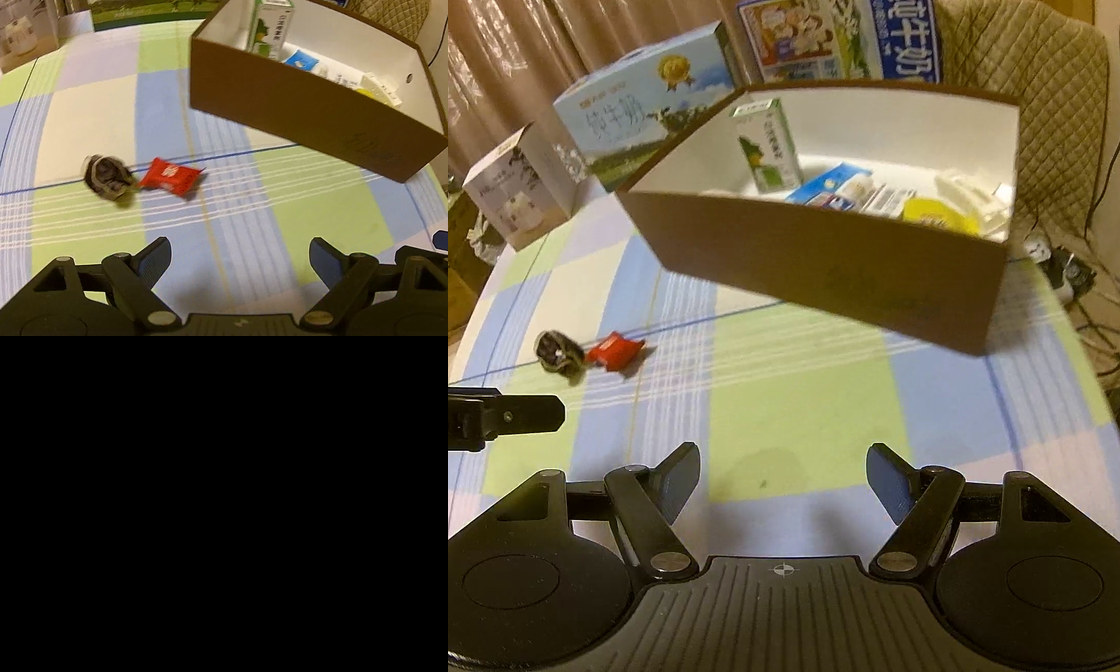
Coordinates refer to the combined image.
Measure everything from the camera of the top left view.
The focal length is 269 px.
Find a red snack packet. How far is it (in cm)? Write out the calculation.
Location: (171, 177)
Edges: (166, 190), (174, 163)
Size in pixels = √((174 − 166)² + (190 − 163)²) = 28 px
Actual size ≈ 3.2 cm
Depth = focal length × actual size / size in pixels = 269 × 3.2 / 28 = 30.7 cm
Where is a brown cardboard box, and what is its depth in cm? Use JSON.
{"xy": [306, 118], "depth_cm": 31.5}
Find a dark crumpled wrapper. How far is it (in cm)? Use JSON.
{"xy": [107, 179], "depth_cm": 25.4}
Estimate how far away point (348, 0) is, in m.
0.52
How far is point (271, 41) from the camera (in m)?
0.40
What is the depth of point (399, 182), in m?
0.36
